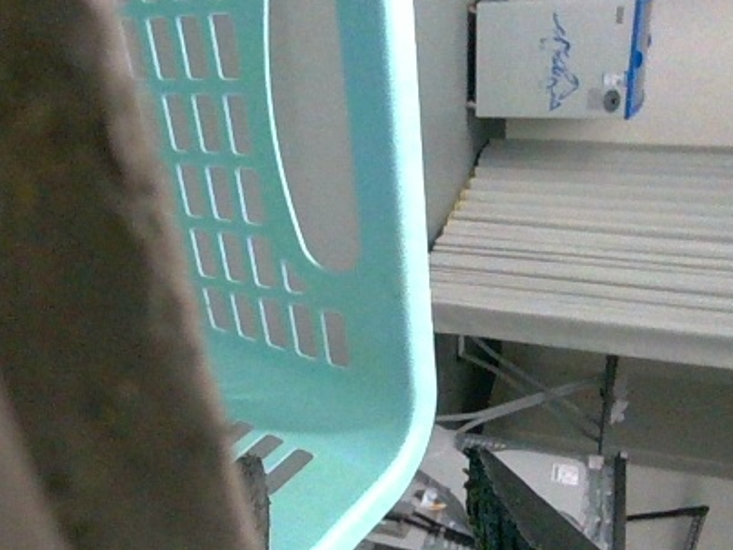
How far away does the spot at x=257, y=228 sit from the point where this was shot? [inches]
Approx. 11.1 in

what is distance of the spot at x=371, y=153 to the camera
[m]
Approx. 0.240 m

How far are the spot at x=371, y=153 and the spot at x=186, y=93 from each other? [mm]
Approx. 83 mm

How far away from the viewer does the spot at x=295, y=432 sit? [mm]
Approx. 295 mm

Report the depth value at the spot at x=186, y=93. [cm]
Approx. 27.3 cm

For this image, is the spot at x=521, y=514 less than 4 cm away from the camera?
No

